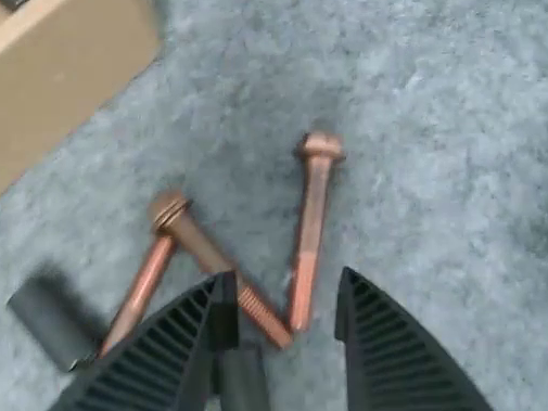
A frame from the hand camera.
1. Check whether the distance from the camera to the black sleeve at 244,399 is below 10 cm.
no
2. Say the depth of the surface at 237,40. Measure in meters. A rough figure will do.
Somewhere near 0.21 m.
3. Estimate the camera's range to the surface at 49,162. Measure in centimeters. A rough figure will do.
20 cm or so.
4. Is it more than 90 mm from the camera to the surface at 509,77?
yes
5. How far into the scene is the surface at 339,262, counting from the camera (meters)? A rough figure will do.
The surface at 339,262 sits about 0.20 m away.
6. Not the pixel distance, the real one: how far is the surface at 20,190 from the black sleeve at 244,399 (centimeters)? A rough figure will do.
Straight line: 12 cm.
